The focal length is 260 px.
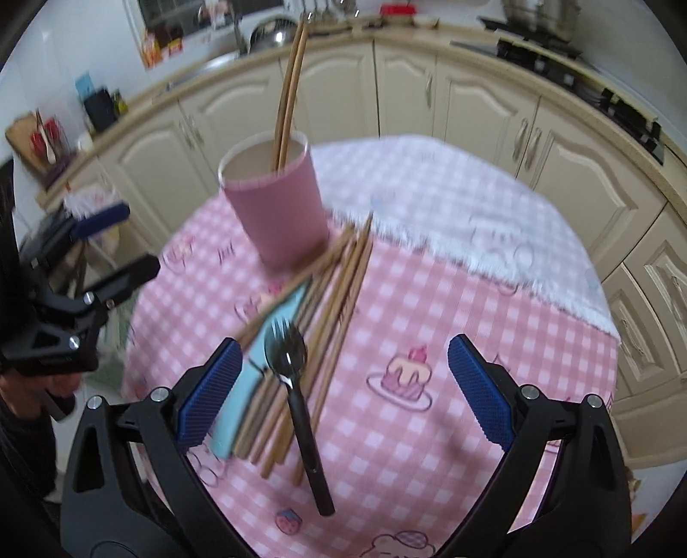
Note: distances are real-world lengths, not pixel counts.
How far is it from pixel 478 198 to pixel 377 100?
1.130m

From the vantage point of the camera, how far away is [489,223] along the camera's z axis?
26.6 centimetres

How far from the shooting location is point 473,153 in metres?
0.779

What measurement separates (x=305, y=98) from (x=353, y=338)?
111.9cm

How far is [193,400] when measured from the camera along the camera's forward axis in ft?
0.215

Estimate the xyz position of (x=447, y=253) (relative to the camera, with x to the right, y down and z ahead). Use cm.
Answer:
(10.1, -1.1, 25.1)

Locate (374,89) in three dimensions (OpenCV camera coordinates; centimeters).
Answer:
(13.9, -85.3, 108.4)

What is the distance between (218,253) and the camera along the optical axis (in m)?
0.293

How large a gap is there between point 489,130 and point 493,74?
0.188 metres

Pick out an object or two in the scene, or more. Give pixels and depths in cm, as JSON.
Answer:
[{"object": "white fluffy cloth", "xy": [451, 202], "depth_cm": 29.2}, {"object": "black spork", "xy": [296, 386], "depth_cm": 18.7}]

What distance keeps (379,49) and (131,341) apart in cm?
128.7

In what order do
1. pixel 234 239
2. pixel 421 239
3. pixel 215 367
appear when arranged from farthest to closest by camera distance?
pixel 234 239 > pixel 421 239 > pixel 215 367

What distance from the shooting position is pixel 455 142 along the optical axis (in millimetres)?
840

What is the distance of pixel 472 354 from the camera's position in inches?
3.65

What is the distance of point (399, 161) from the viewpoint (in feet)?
1.135

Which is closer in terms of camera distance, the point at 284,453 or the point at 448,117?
the point at 284,453

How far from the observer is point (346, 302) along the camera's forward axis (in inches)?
9.38

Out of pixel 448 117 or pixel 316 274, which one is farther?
pixel 448 117
